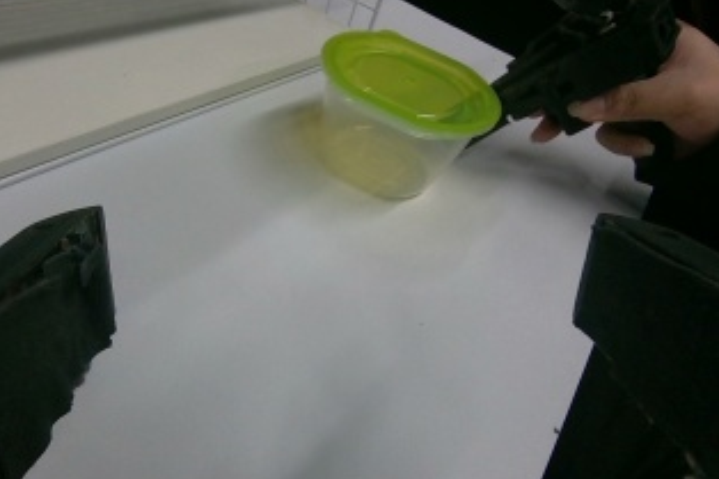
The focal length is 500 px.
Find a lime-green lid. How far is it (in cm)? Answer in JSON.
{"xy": [390, 72], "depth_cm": 31.9}
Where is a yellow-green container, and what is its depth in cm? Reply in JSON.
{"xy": [404, 127], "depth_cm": 25.8}
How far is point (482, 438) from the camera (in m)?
0.193
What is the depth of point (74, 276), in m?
0.076
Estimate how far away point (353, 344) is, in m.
0.211
